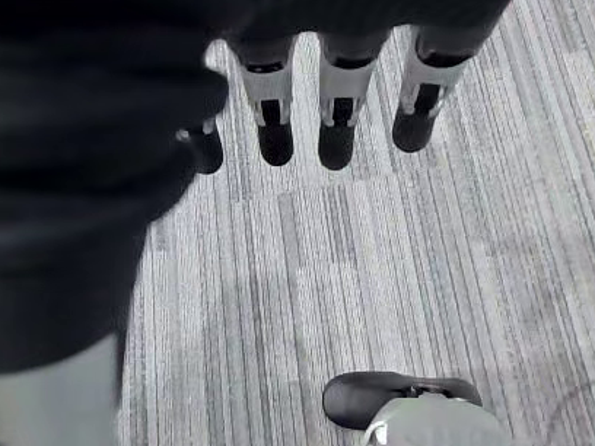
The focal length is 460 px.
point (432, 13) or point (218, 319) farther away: Point (218, 319)
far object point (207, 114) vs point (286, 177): Point (286, 177)
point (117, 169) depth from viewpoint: 8.5 centimeters
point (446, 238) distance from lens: 62.3 centimeters
